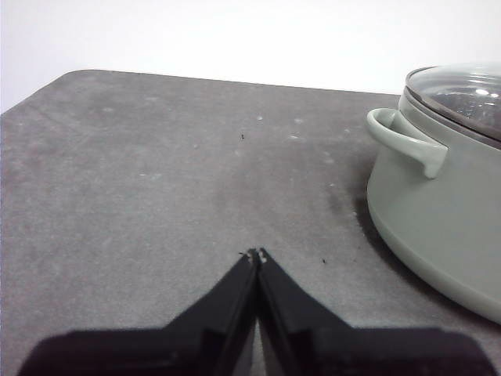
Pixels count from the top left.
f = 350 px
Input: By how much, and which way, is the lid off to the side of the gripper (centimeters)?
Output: right: 20.6 cm
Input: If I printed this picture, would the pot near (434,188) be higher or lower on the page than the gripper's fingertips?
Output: higher
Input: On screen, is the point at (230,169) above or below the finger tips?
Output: above
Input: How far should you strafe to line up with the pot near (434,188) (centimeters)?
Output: right: 12.7 cm
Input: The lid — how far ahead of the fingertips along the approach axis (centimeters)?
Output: 25.3 cm
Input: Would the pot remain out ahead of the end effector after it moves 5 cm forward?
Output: yes
